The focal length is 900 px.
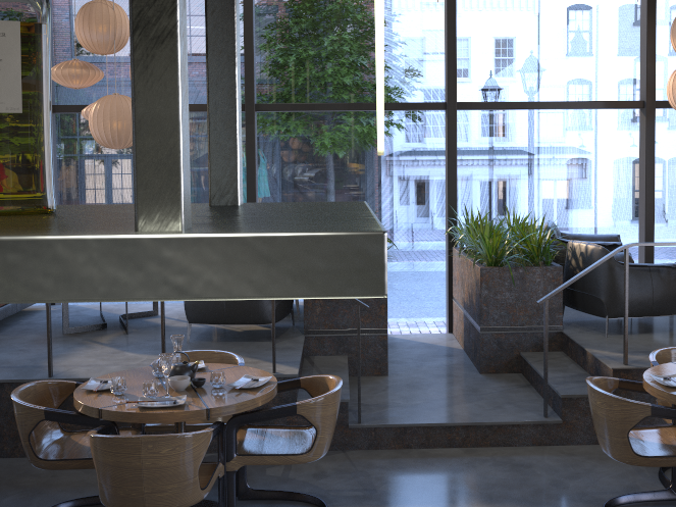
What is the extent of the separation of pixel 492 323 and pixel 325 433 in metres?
3.03

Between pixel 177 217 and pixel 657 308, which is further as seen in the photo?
pixel 657 308

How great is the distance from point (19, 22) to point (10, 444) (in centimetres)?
604

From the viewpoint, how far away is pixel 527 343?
7.59 m

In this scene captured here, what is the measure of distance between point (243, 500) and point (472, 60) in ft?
73.0

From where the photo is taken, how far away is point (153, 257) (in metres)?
0.54

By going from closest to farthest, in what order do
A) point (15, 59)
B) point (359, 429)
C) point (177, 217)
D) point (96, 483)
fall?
1. point (177, 217)
2. point (15, 59)
3. point (96, 483)
4. point (359, 429)

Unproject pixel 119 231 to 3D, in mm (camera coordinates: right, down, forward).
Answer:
(-136, -14, 570)

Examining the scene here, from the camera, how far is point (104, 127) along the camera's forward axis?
7.70 m

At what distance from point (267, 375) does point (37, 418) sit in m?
1.25

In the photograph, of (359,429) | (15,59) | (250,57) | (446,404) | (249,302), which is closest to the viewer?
(15,59)

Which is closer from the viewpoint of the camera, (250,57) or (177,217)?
(177,217)

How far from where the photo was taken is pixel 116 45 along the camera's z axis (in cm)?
789

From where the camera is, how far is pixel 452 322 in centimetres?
941

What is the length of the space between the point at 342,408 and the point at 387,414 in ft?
1.35

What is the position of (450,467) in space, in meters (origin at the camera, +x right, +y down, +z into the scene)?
(0.73, 1.38, 5.87)

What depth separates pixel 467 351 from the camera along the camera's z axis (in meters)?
8.35

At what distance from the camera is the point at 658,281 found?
7231mm

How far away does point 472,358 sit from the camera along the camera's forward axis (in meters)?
8.04

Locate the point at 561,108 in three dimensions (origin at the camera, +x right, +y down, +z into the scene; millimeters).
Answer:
(2314, -1500, 9238)

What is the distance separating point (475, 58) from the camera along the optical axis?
2599cm

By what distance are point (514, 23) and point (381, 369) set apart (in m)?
20.4

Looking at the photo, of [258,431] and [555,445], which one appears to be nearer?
[258,431]
